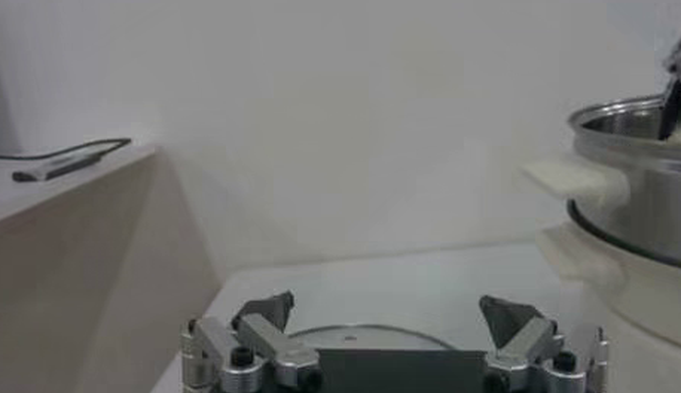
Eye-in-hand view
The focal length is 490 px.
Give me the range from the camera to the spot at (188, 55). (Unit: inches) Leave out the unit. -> 26.6
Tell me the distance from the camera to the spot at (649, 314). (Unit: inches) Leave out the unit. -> 12.0
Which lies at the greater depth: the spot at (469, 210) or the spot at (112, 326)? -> spot at (112, 326)
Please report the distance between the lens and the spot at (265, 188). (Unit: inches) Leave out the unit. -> 28.1
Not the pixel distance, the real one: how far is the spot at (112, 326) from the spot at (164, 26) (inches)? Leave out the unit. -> 18.7
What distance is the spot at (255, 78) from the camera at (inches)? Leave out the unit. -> 26.6
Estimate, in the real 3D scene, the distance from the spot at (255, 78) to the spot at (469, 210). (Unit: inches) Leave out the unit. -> 13.9
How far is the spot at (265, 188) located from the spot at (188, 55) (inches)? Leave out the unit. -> 8.3
